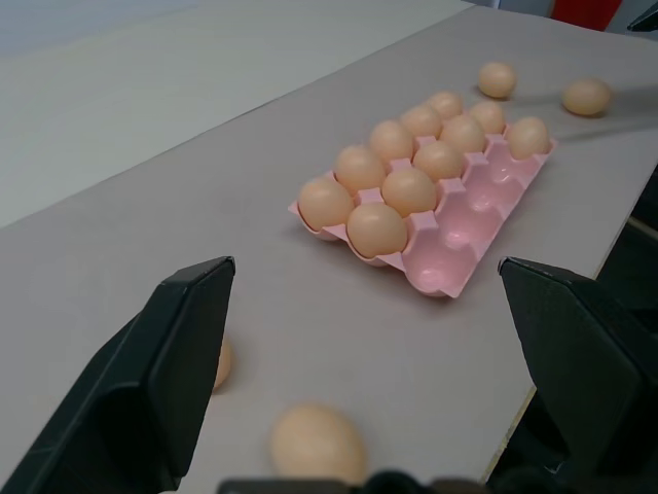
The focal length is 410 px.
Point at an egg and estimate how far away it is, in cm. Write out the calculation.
Position in the image: (316, 443)
Edge pixels: (270, 436), (365, 448)
Apparent span = √((365 - 270)² + (448 - 436)²) = 96 px
Physical span ≈ 4.3 cm
Distance from the camera = focal length · physical span / apparent span = 410 · 4.3 / 96 = 18.4 cm
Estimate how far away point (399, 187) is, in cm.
28.4
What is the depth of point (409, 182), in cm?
28.6
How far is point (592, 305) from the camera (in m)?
0.071
